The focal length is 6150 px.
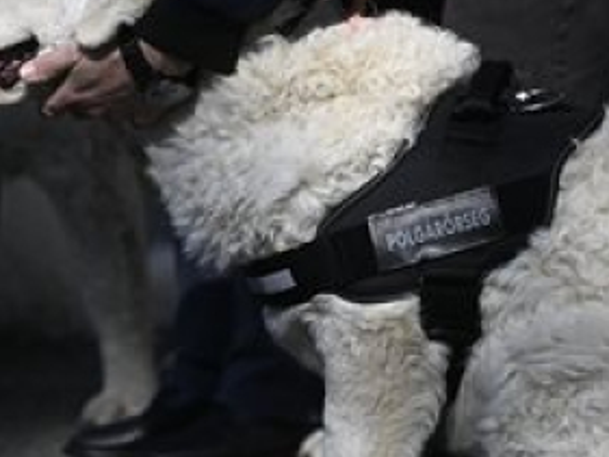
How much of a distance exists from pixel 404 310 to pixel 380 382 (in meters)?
0.11

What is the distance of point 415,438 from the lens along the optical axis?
8.78 m

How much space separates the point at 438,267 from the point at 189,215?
506 mm

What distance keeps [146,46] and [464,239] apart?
54 centimetres

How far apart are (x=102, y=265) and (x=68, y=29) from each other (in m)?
3.71

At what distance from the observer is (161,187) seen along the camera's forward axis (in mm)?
9162

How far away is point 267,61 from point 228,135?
0.13m

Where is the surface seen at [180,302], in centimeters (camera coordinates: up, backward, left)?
(-15, -1216, 24)

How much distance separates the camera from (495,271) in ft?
28.5

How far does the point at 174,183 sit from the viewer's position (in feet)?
29.7

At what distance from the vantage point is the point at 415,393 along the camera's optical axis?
874 centimetres

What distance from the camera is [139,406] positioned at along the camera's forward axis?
1272 centimetres

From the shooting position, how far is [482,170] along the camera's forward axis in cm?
866

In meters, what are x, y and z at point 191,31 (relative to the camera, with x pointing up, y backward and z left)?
(0.28, -8.64, 0.16)

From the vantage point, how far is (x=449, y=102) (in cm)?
874

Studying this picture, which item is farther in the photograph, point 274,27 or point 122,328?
point 122,328

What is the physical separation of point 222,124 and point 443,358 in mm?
489

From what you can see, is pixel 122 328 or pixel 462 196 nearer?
pixel 462 196

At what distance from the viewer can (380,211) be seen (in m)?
8.67

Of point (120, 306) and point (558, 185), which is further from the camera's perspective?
point (120, 306)

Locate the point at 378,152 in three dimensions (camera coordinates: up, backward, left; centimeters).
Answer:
(11, -871, -10)
